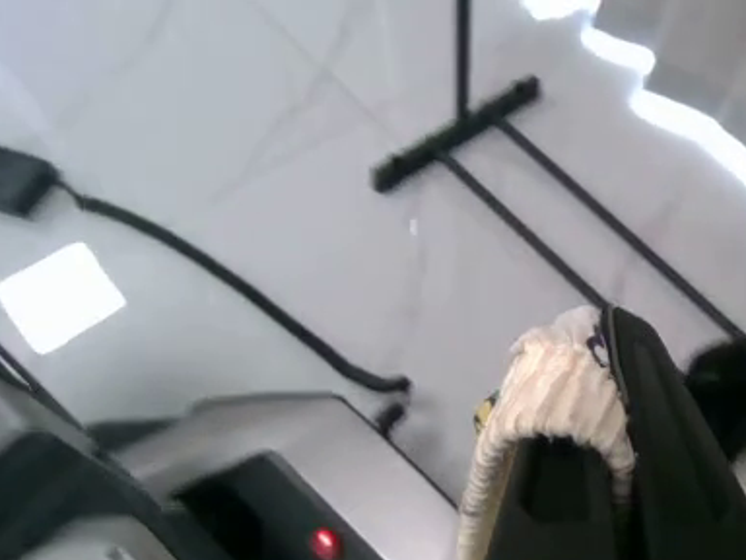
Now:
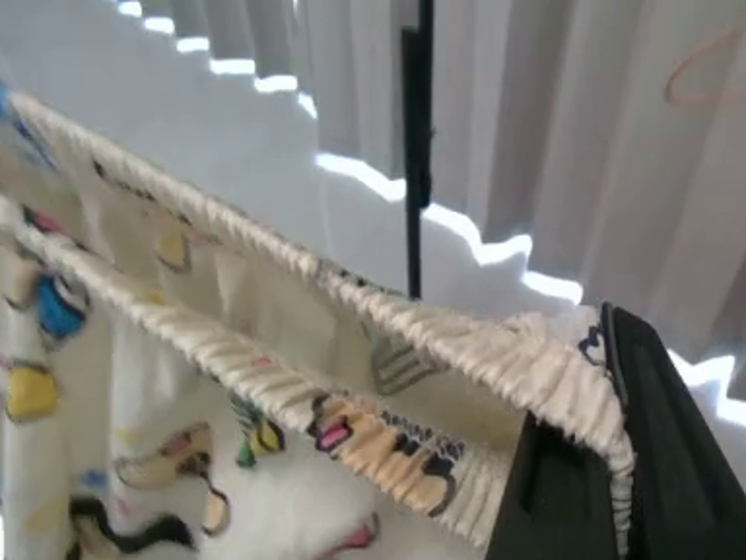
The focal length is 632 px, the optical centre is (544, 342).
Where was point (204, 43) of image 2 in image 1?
out of view
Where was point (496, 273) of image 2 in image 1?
[550, 41]
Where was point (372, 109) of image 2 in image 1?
out of view
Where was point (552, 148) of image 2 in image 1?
out of view
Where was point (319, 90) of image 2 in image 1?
out of view
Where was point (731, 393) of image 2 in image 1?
out of view
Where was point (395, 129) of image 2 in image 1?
out of view
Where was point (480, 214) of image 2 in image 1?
out of view
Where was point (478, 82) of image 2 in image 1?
out of view
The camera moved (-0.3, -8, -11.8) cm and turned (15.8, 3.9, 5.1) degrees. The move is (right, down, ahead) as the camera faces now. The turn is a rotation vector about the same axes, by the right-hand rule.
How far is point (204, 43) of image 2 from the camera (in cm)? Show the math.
In image 1: out of view, so can't triangulate
Depth by eye ≈ 212.7 cm
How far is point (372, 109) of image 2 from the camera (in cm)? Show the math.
In image 1: out of view, so can't triangulate
Depth by eye ≈ 172.2 cm
